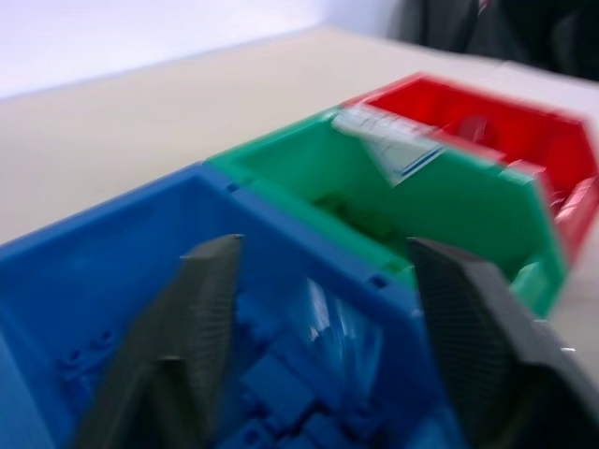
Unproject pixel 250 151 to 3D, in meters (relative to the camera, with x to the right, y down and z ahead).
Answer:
(-0.029, -0.044, 0.218)

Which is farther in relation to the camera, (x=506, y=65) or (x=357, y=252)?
(x=506, y=65)

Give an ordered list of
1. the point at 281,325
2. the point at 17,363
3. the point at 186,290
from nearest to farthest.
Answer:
the point at 186,290, the point at 17,363, the point at 281,325

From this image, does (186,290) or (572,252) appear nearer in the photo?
(186,290)

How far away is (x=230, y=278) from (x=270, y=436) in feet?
0.324

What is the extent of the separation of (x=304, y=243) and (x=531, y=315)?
4.04 inches

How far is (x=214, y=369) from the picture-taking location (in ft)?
0.241

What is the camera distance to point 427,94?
0.343 m

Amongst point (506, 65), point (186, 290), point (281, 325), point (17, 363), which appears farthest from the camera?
point (506, 65)

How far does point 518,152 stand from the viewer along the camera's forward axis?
30.8 cm

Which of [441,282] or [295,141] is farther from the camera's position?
[295,141]

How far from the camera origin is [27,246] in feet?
0.502

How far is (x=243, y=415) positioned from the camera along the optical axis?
0.525 ft

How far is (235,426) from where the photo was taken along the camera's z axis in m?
0.157

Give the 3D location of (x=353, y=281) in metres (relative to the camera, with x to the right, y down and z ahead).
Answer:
(0.021, 0.022, 0.146)

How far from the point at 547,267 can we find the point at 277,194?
6.09 inches

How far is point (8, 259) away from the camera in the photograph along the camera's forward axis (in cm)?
14.9

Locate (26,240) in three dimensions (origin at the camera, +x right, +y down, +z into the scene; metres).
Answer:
(-0.117, 0.006, 0.156)

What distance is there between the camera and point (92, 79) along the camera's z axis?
47.5 cm

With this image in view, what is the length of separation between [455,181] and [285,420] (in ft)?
0.538

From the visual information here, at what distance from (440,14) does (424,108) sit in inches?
27.83

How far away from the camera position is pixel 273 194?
0.605ft

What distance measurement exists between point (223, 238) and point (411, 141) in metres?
0.173
